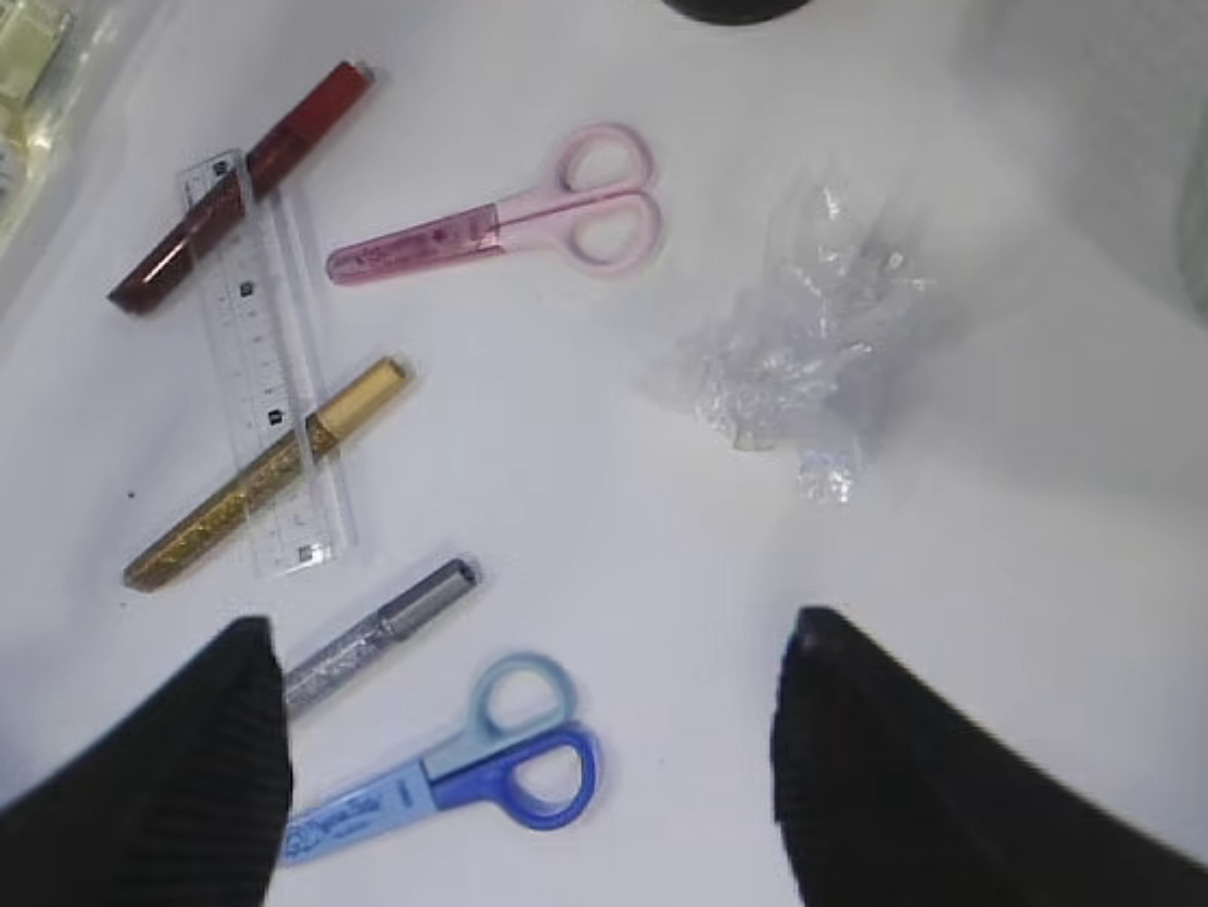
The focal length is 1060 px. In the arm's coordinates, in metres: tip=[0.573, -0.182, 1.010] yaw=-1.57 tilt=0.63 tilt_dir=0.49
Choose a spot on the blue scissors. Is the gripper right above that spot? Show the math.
Blue scissors: at (454, 773)
Going straight down, the gripper lands at: (739, 579)
Gap right in the picture: about -0.092 m
Gap up in the picture: about -0.062 m
Picture right, in the arm's axes = (cos(yaw), sin(yaw)) = (cos(-1.57), sin(-1.57)) = (0.001, -1.000)
Picture up, in the arm's axes = (-sin(yaw), cos(yaw)) = (1.000, 0.001)
Move = gap right * picture right + gap up * picture up = -0.092 * (0.001, -1.000) + (-0.062) * (1.000, 0.001) = (-0.062, 0.092) m
Goal = tip + move = (0.573, -0.182) + (-0.062, 0.092) = (0.511, -0.090) m
Distance to move = sqrt((-0.062)^2 + 0.092^2) = 0.111 m
Lined up (within 0.02 m)? 0.111 >= 0.02, so no
